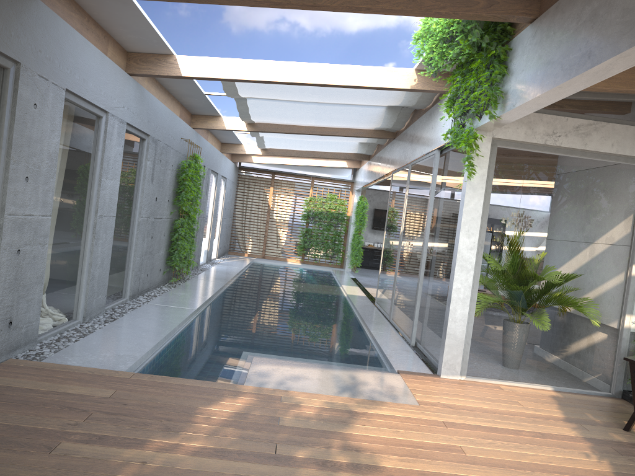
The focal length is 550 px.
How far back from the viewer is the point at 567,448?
4303 millimetres

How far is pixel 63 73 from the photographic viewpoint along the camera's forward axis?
202 inches

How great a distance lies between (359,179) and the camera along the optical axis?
17428 millimetres

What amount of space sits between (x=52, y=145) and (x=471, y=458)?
444cm

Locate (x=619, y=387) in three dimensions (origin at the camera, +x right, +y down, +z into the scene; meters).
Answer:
(3.33, 1.65, 6.07)

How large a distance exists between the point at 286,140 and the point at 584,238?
30.0 ft

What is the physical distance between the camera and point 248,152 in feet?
50.8

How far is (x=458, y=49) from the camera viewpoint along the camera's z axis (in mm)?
5315

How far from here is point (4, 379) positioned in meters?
4.25

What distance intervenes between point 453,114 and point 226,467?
427cm

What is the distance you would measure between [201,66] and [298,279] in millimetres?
8314

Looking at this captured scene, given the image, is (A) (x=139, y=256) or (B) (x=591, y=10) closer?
(B) (x=591, y=10)

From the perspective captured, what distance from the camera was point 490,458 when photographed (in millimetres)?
3912

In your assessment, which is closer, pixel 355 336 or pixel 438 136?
pixel 438 136

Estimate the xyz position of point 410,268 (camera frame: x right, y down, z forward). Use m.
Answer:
(1.40, 0.46, 8.25)

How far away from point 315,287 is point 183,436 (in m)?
9.74

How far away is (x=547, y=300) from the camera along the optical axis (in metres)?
6.05

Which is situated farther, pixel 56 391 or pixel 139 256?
pixel 139 256

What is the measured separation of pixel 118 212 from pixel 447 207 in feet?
14.2

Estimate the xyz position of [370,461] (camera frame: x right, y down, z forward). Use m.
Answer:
(0.35, 1.47, 3.60)

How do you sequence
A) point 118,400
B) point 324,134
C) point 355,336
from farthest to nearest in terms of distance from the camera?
point 324,134, point 355,336, point 118,400

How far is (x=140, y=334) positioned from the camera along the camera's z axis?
623cm

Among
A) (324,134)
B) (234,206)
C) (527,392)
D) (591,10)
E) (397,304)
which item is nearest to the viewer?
(591,10)
